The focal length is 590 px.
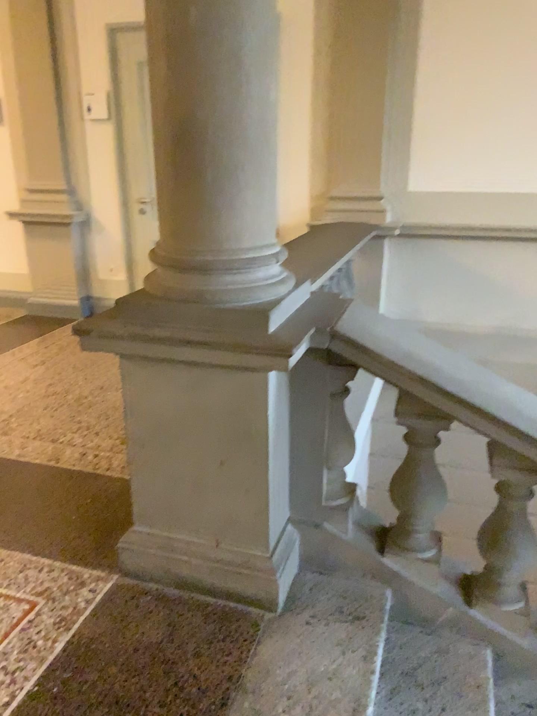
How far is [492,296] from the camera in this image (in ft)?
13.7

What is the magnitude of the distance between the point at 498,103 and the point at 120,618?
3.69m

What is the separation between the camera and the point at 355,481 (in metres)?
2.29

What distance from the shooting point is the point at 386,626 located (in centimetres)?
192

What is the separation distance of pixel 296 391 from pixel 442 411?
45 centimetres

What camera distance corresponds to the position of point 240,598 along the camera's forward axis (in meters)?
1.90

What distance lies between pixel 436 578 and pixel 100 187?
3.99 meters

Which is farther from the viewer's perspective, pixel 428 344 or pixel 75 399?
pixel 75 399

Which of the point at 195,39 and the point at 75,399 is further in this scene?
the point at 75,399

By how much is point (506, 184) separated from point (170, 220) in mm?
3042

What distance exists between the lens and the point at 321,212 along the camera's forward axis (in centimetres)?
430

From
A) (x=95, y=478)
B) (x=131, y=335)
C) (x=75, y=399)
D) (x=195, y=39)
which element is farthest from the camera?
(x=75, y=399)

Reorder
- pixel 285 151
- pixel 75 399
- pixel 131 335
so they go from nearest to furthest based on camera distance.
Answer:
pixel 131 335 < pixel 75 399 < pixel 285 151

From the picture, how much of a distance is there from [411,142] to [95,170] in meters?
2.48

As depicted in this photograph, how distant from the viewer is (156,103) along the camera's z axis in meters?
1.62

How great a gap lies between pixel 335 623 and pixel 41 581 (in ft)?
3.22

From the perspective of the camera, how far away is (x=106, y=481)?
102 inches

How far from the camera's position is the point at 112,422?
3.16 metres

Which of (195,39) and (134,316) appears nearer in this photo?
(195,39)

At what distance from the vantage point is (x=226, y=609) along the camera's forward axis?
6.14 feet

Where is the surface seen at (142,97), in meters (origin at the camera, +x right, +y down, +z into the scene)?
(-0.94, -1.91, 4.48)

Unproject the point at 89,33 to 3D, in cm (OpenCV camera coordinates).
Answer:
(-134, -239, 447)

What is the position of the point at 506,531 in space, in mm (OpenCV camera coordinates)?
(761, 577, 1888)
